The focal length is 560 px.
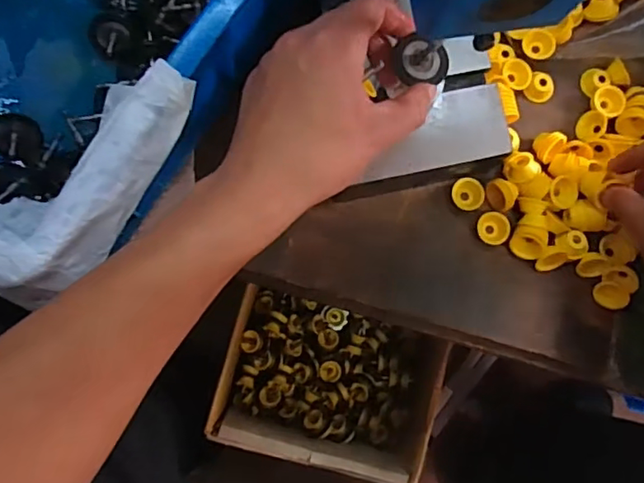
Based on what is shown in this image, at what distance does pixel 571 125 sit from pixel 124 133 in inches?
13.23

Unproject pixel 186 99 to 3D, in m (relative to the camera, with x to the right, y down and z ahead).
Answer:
(-0.070, -0.074, 0.288)

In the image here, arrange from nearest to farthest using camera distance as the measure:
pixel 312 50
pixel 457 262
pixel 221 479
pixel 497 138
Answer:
pixel 312 50 → pixel 497 138 → pixel 457 262 → pixel 221 479

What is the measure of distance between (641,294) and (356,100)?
26.8 centimetres

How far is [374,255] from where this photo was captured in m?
0.423

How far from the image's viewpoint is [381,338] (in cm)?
69.4

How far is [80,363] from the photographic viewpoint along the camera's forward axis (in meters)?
0.248

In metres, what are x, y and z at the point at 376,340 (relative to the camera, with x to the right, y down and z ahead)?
(0.068, 0.124, 0.693)

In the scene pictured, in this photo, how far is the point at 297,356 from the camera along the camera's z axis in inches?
26.22

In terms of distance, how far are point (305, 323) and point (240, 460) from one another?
13.03 inches

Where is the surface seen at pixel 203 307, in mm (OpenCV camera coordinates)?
(-61, 34, 285)

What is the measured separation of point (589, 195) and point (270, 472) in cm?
68.4

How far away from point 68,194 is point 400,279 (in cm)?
24.0

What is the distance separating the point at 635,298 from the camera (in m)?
0.406

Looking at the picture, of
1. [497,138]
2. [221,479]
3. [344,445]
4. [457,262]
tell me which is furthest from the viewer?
[221,479]

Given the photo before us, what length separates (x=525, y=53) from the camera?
43.2 cm

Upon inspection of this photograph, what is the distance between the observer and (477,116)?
384 millimetres

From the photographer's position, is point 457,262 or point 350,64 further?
point 457,262

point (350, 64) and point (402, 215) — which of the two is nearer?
point (350, 64)

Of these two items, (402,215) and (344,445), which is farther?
(344,445)

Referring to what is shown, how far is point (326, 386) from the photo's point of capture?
0.656 metres

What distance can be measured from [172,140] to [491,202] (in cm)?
24.3

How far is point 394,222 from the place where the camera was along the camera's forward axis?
42.3 centimetres
